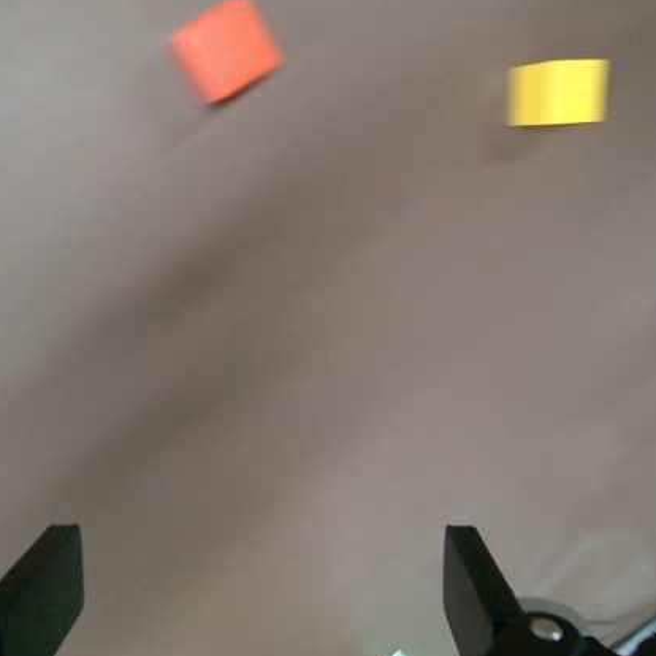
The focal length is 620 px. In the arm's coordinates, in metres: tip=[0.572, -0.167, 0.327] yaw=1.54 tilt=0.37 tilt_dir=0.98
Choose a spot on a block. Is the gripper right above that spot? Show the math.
Block: pixel (224, 49)
Where the gripper would land: (153, 275)
Offset right in the picture ≈ 0.054 m
Offset up in the picture ≈ 0.156 m
Picture right, in the arm's axes = (cos(yaw), sin(yaw)) = (cos(1.54), sin(1.54)) = (0.031, 1.000)
Picture up, in the arm's axes = (-sin(yaw), cos(yaw)) = (-1.000, 0.031)
Move = offset right × picture right + offset up × picture up = 0.054 × (0.031, 1.000) + 0.156 × (-1.000, 0.031) = (-0.154, 0.059) m
Goal = tip + move = (0.572, -0.167) + (-0.154, 0.059) = (0.418, -0.108) m
Length of the move = √((-0.154)² + 0.059²) = 0.165 m
Lined up (within 0.02 m)? 0.165 ≥ 0.02, so no
